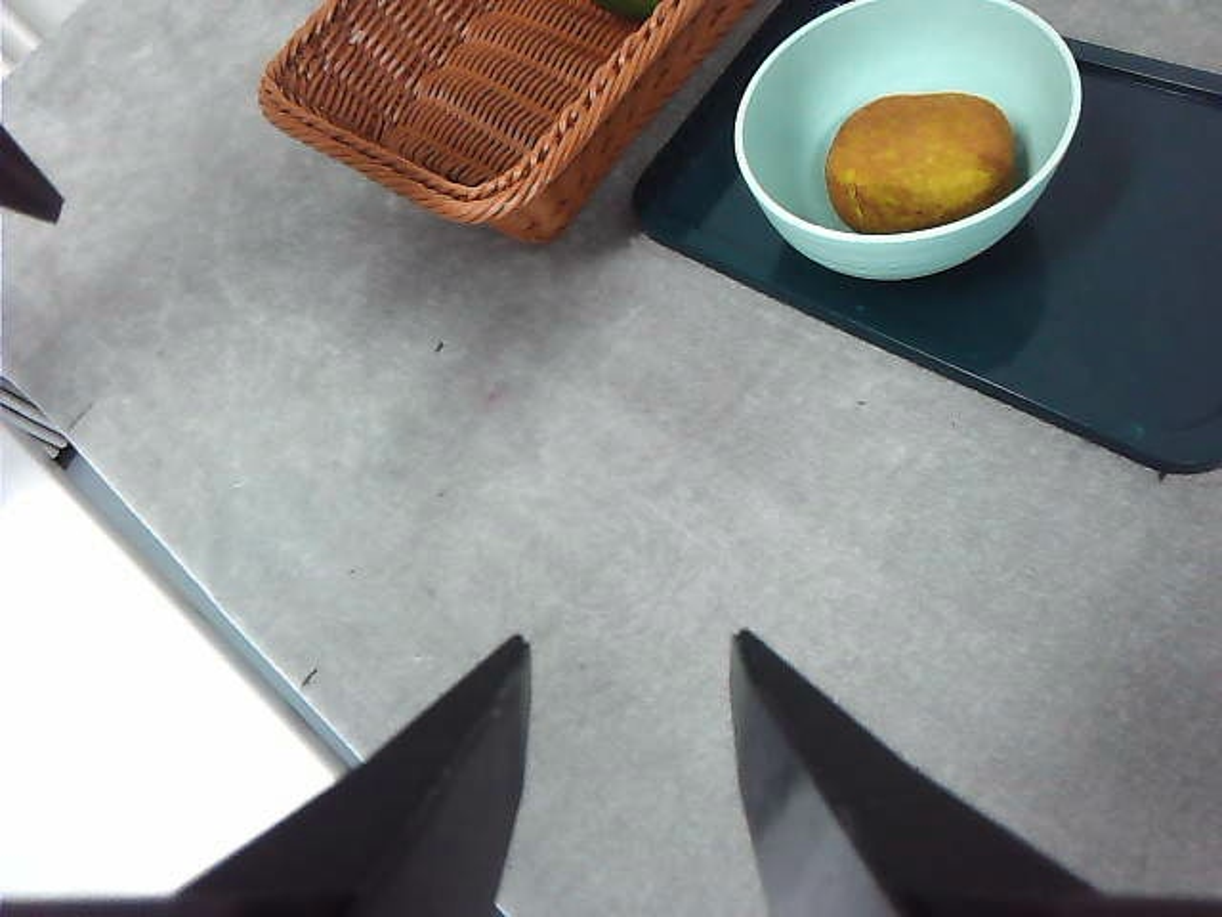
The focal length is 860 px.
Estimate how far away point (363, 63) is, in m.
0.464
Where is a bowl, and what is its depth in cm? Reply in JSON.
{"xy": [871, 48], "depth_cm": 35.9}
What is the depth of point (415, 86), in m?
0.480
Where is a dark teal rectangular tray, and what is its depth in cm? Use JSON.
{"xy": [1083, 323], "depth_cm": 32.0}
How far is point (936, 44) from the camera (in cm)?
35.2
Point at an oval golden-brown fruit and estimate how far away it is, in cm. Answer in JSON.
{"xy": [913, 161], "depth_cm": 32.0}
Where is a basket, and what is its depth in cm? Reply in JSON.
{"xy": [489, 109], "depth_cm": 45.7}
